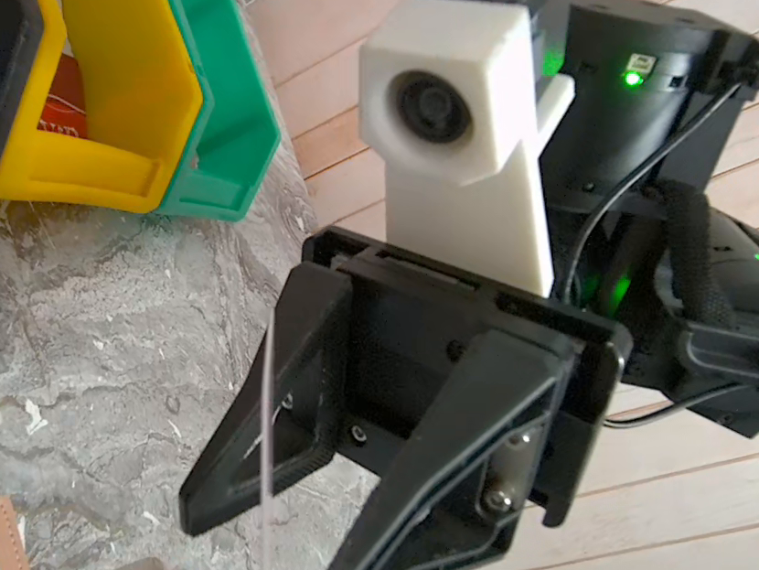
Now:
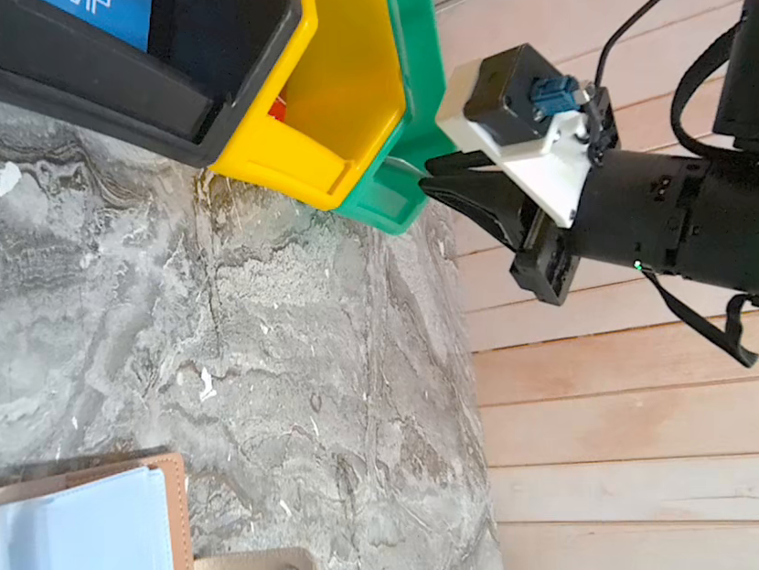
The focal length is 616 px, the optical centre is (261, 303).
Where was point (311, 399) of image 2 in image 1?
[166, 402]
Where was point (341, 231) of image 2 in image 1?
[179, 229]
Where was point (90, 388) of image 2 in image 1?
out of view
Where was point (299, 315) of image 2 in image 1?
[140, 321]
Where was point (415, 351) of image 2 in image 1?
hidden
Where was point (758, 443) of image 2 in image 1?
hidden
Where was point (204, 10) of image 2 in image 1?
out of view
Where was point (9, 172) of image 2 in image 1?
out of view
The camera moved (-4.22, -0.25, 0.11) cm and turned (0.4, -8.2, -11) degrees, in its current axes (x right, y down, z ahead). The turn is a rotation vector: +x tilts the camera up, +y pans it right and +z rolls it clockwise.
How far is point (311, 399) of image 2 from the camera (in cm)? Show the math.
In image 1: (166, 402)
Lens distortion: small
Corrected for the turn = (166, 402) rotated by (-0.4, 8.2, 11) degrees = (237, 394)
Disparity in x = 237 - 311 = -74 px
Pixels from centre = 237 - 261 = -24 px
Depth = (focal length · move right - pixels from centre · move ahead) / disparity = (616 · (-4.22) - (-24) · 0.11) / (-74) = (-2599.52 - (-2.64)) / (-74) = -2596.88 / (-74) = 35.1 cm
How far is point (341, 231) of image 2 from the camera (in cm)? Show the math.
In image 1: (179, 229)
Lens distortion: small
Corrected for the turn = (179, 229) rotated by (-0.4, 8.2, 11) degrees = (282, 228)
Disparity in x = 282 - 341 = -59 px
Pixels from centre = 282 - 261 = 21 px
Depth = (focal length · move right - pixels from centre · move ahead) / disparity = (616 · (-4.22) - 21 · 0.11) / (-59) = (-2599.52 - 2.31) / (-59) = -2601.83 / (-59) = 44.1 cm
